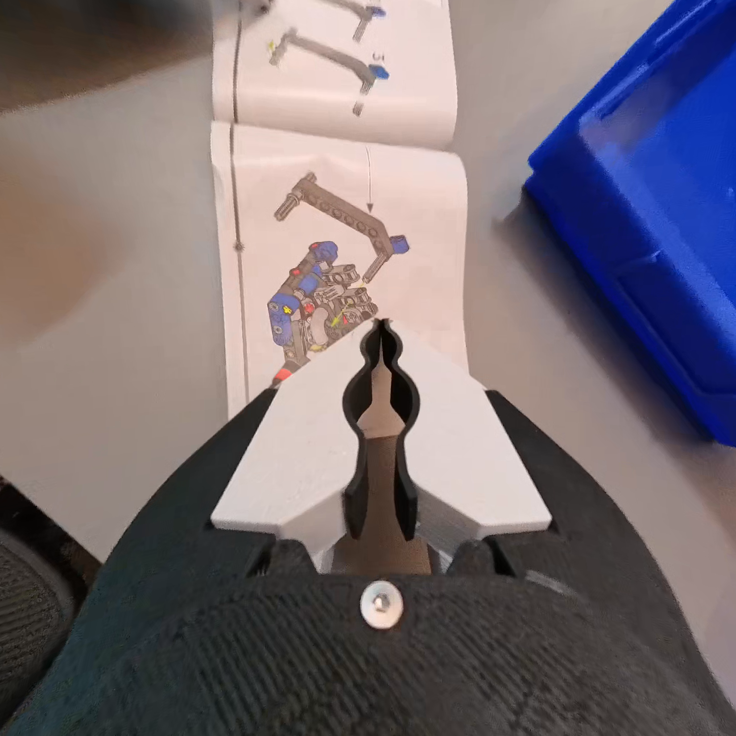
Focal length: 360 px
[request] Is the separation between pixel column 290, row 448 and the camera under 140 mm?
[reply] Yes
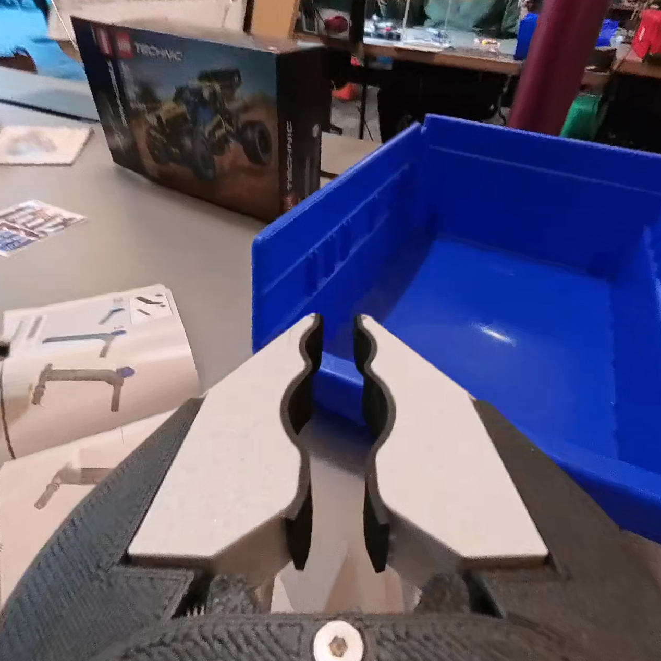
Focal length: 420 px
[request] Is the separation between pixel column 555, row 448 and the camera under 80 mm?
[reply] No
